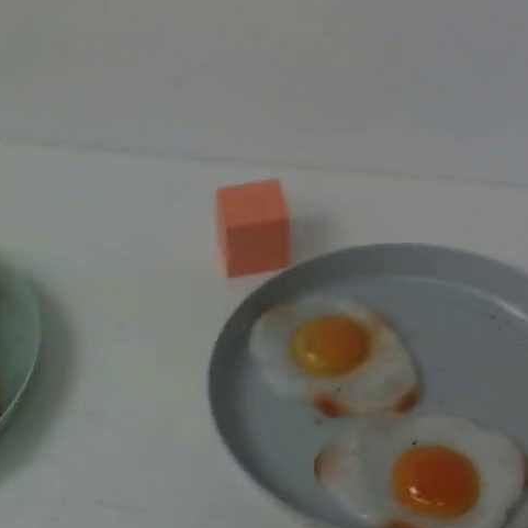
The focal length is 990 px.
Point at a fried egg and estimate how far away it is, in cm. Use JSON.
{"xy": [420, 474], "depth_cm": 44.3}
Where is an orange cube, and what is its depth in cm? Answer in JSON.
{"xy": [255, 224], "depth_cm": 52.7}
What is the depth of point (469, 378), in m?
0.485
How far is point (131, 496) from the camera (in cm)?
46.5
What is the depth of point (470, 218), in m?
0.568
